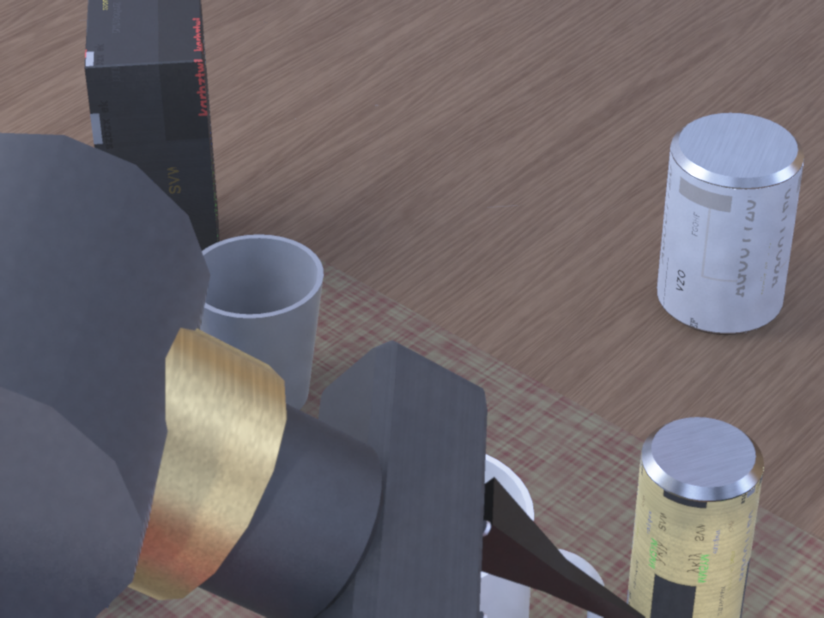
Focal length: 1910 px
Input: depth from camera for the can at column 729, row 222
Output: 1054 mm
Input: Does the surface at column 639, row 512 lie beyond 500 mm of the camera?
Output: Yes
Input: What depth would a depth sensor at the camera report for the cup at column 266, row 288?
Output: 1057 mm
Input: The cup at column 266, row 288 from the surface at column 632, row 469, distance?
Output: 224 mm
